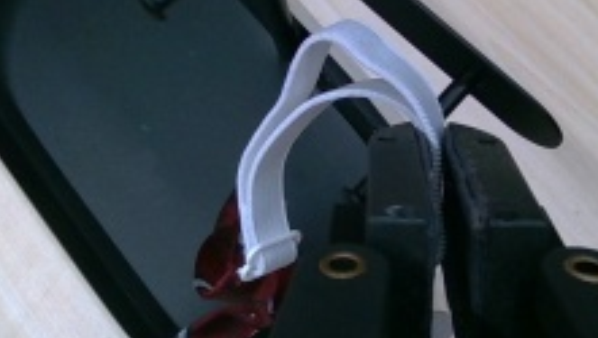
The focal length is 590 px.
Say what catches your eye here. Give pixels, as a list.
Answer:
- red bow (231, 277)

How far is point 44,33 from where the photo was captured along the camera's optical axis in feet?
1.122

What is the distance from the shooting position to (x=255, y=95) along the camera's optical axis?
0.322 meters

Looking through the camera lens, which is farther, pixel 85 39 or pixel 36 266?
pixel 85 39

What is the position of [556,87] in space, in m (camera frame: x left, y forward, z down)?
(-0.143, 0.310, -0.045)

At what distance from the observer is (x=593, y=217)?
0.964 ft

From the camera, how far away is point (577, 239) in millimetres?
292

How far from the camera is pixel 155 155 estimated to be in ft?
1.056

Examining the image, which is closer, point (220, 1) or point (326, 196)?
point (326, 196)

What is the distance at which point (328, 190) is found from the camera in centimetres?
30.9

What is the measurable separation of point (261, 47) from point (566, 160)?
178 millimetres

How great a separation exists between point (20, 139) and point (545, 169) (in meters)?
0.280

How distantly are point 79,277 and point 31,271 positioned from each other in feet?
0.082

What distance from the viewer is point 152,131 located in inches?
12.77

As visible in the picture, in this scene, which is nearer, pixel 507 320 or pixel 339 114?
pixel 507 320

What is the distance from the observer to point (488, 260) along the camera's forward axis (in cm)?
7.4

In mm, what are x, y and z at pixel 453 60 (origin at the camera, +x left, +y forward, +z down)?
(-33, 120, -23)

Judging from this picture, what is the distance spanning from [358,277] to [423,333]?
0.015 m
